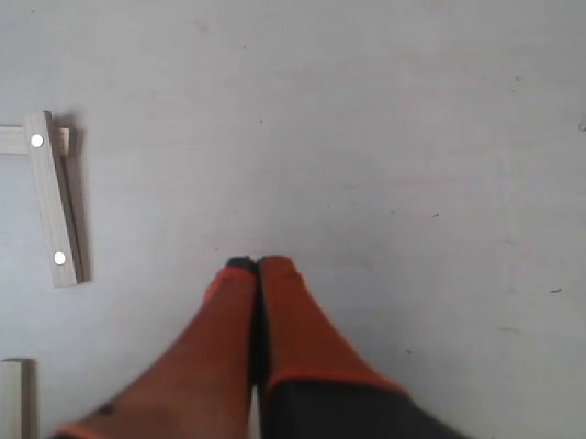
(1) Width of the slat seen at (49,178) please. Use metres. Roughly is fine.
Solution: 0.02 metres
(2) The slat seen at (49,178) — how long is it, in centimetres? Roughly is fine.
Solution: 11 centimetres
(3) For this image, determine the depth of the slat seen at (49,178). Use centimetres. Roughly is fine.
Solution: 34 centimetres
